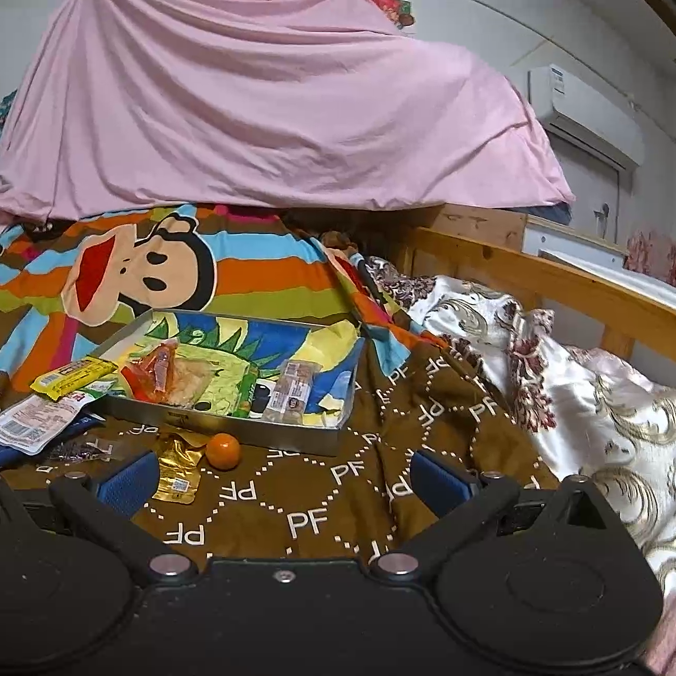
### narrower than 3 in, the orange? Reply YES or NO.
YES

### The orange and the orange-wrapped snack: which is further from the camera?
The orange-wrapped snack sits farther back.

